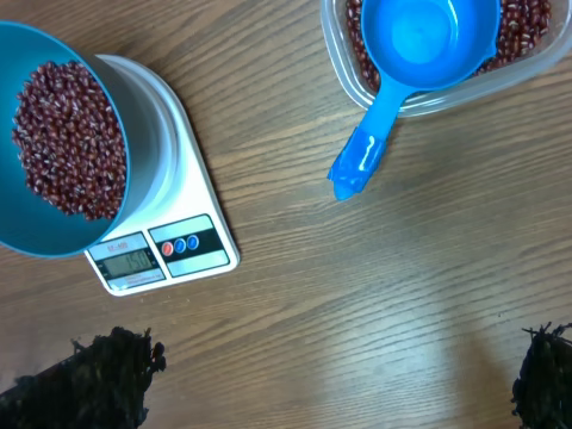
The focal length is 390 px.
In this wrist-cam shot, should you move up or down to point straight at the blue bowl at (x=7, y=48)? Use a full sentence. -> For the jaws to point directly at the blue bowl at (x=7, y=48), the camera frame direction is up.
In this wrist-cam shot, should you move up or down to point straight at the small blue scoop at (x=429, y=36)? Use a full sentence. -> For the jaws to point directly at the small blue scoop at (x=429, y=36), the camera frame direction is up.
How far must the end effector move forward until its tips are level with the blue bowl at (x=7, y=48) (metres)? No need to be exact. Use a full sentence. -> Along the tool axis, the blue bowl at (x=7, y=48) sits beyond the tool tip by 0.23 metres.
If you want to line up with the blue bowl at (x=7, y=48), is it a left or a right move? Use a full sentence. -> Compared with the jaws, the blue bowl at (x=7, y=48) is off to the left.
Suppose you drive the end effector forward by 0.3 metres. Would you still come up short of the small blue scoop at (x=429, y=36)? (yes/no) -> no
